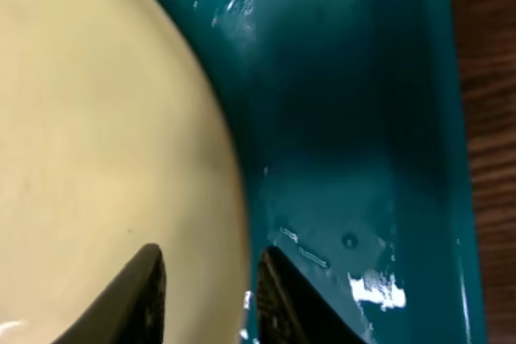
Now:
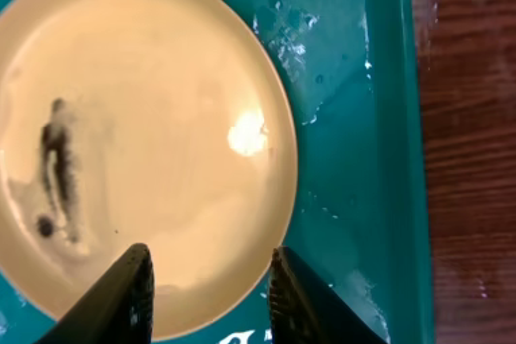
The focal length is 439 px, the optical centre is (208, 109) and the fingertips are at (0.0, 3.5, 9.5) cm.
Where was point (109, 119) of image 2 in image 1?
out of view
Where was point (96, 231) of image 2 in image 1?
out of view
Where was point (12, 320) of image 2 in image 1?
out of view
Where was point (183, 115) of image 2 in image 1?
[69, 138]
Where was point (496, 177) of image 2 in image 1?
out of view
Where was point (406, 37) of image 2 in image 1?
out of view
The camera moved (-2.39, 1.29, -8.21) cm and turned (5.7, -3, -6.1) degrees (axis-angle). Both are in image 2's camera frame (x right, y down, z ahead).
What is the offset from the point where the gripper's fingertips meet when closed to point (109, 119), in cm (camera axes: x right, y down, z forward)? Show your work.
In image 1: out of view, so can't triangulate
Estimated depth: about 23.2 cm
Right of the camera = (x - centre x) * depth / focal length = (109 - 208) * 23.2 / 439 = -5.2 cm
Down from the camera = (y - centre y) * depth / focal length = (119 - 109) * 23.2 / 439 = 0.5 cm
From the fingertips = (right, down, depth) - fingertips = (-5.2, 0.5, 23.2) - (0.0, 3.5, 9.5) = (-5.2, -3.0, 13.7) cm
Between the fingers? no
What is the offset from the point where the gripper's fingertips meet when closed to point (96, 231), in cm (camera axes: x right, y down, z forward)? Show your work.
In image 1: out of view, so can't triangulate
Estimated depth: about 23.7 cm
Right of the camera = (x - centre x) * depth / focal length = (96 - 208) * 23.7 / 439 = -6.0 cm
Down from the camera = (y - centre y) * depth / focal length = (231 - 109) * 23.7 / 439 = 6.6 cm
From the fingertips = (right, down, depth) - fingertips = (-6.0, 6.6, 23.7) - (0.0, 3.5, 9.5) = (-6.0, 3.1, 14.2) cm
Between the fingers? no
